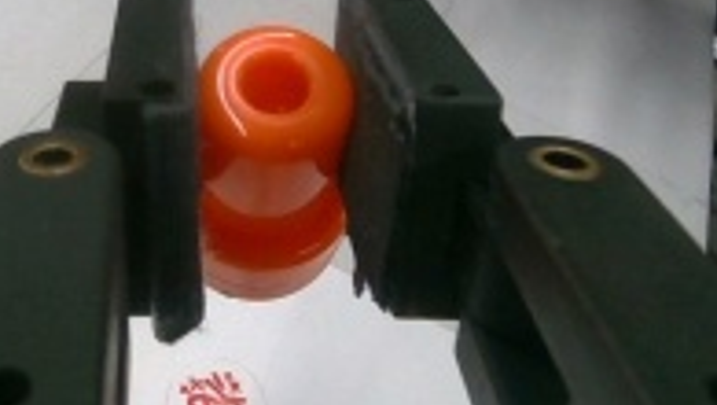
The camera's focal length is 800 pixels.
> How far does the camera sit from the spot at pixel (516, 373)? Tell me briefly.
Maybe 3.3 inches.
> If you stretched a string from the orange stamp at pixel (273, 160) straight to the spot at pixel (189, 263), how long would it be? Tell me briefly.
Roughly 0.7 inches.
> How far do you reckon the spot at pixel (516, 373) is from the spot at pixel (696, 86)? Answer in a sentence.
My estimate is 11.5 inches.
> The orange stamp at pixel (273, 160) — depth? Tell me briefly.
Roughly 3.8 inches from the viewpoint.
> Give the 3D distance separating the spot at pixel (384, 167) and the spot at pixel (295, 215). Tell me briefly.
Somewhere around 0.7 inches.
